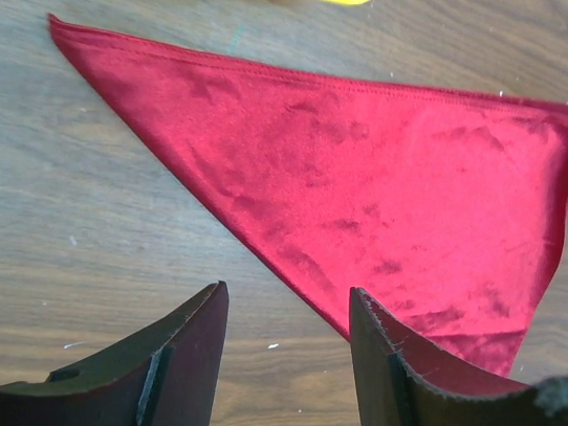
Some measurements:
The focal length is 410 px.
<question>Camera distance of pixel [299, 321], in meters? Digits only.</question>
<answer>0.340</answer>
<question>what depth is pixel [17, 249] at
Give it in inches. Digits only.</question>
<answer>9.7</answer>
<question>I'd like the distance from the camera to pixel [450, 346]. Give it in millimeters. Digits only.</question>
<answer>425</answer>
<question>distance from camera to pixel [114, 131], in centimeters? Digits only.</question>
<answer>24.2</answer>
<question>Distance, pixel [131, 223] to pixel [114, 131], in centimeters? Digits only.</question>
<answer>5.8</answer>
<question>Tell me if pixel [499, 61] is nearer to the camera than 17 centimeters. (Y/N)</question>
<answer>N.</answer>
